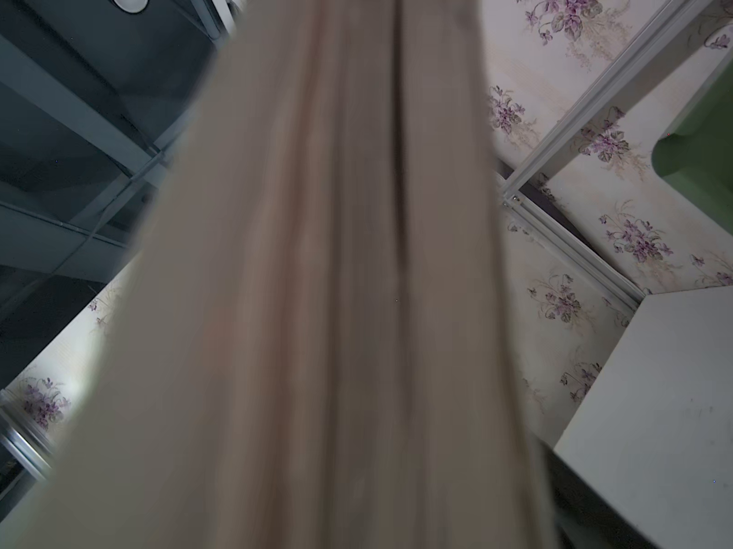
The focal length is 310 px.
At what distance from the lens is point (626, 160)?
20.80 inches

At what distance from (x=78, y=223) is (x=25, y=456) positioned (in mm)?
2189

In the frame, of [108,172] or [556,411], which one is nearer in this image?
[556,411]

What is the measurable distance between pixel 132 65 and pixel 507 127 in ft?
9.282

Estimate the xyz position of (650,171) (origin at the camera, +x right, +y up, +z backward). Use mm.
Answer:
(497, 168, -508)

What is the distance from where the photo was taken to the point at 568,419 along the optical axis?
66.9cm

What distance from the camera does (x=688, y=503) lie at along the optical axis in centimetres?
35.3

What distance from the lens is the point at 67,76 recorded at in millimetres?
2091

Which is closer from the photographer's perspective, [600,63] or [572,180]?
[600,63]

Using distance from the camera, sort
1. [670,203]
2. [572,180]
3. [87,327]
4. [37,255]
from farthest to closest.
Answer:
[37,255] > [87,327] > [572,180] > [670,203]

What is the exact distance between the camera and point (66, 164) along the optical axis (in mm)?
2261

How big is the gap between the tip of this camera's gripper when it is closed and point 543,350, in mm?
736

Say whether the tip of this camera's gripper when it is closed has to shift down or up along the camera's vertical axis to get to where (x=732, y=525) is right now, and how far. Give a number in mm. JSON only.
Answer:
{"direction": "down", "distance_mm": 202}

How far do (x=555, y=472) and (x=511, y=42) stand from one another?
67.3 centimetres

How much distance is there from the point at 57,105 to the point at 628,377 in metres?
2.587

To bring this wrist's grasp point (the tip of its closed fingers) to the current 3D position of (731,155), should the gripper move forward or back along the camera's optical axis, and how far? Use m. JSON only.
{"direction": "forward", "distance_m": 0.067}

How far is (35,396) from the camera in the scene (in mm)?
680

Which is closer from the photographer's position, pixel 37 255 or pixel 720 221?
pixel 720 221

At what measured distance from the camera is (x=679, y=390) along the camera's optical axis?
451mm

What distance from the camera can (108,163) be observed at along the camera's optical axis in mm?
2272

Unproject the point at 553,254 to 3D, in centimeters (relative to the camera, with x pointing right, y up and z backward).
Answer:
(46.0, 4.5, -73.1)

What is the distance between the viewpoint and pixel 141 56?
2.339m

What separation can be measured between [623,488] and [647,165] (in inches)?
19.29

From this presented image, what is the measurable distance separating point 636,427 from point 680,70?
1.638 feet

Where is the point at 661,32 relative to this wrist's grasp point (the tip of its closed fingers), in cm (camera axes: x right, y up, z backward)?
(32.0, 30.0, -22.4)

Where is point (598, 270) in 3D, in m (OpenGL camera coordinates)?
(0.546, 0.008, -0.695)

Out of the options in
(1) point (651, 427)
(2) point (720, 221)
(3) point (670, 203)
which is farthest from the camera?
(3) point (670, 203)
